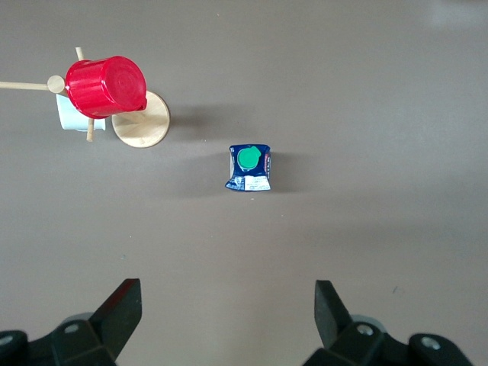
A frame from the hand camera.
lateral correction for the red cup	Left
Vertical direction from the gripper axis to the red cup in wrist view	Up
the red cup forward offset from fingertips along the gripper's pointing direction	20.3 cm
